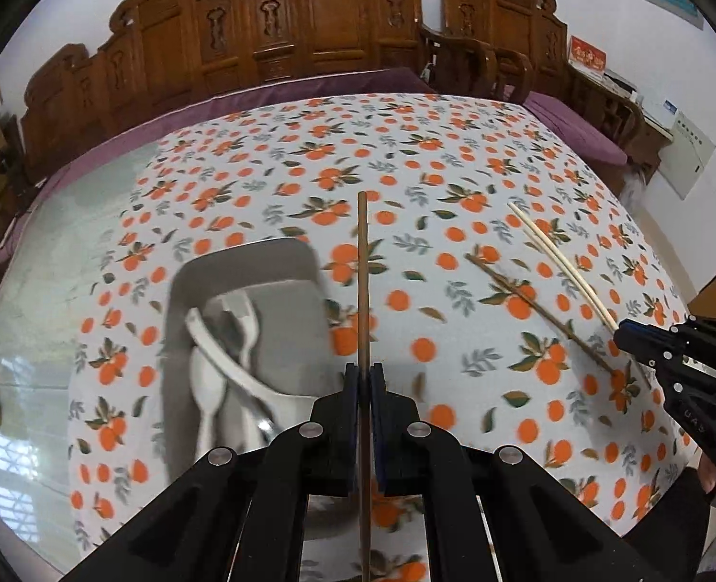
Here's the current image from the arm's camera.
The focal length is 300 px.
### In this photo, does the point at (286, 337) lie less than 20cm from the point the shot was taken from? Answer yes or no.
No.

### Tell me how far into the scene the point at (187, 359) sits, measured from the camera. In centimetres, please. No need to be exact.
20cm.

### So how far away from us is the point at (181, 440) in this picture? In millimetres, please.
157mm.

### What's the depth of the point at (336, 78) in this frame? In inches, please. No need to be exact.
35in.

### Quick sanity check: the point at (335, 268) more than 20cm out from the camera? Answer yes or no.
Yes.

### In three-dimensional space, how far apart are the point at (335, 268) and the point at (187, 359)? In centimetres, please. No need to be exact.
16cm.

